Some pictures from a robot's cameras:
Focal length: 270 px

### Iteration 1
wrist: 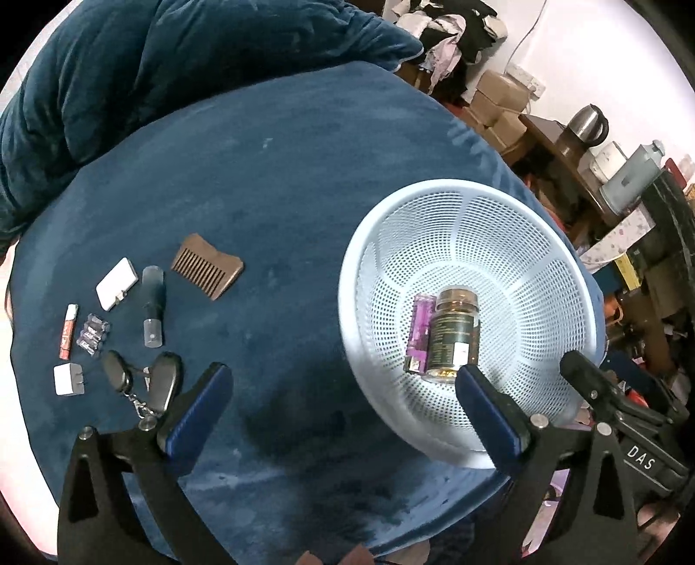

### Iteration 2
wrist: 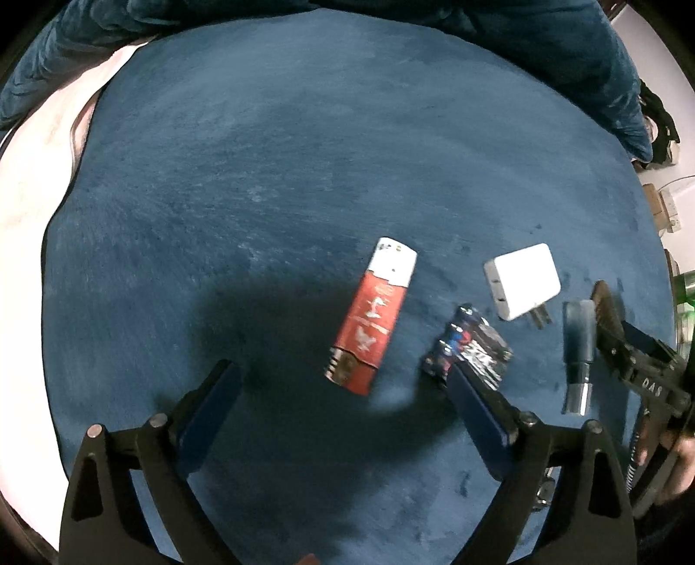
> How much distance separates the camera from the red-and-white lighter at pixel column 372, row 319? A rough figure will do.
5 inches
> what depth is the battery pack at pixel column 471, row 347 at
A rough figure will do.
5 inches
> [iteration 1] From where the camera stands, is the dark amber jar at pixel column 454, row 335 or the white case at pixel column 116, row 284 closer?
the dark amber jar
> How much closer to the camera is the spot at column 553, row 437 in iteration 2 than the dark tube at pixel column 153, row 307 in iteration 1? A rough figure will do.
7 inches
